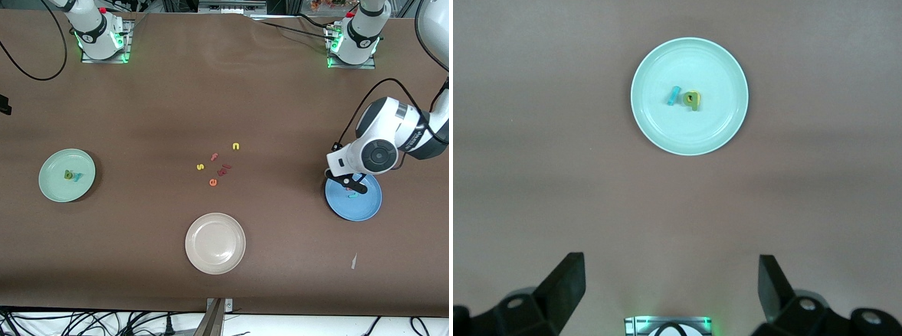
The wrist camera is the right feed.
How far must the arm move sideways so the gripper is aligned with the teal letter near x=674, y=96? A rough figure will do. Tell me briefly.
20 mm left, approximately.

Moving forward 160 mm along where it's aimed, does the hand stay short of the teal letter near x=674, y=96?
Yes.

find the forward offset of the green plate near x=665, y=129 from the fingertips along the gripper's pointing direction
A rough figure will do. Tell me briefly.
Around 380 mm to go.

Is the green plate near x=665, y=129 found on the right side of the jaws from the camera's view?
No.

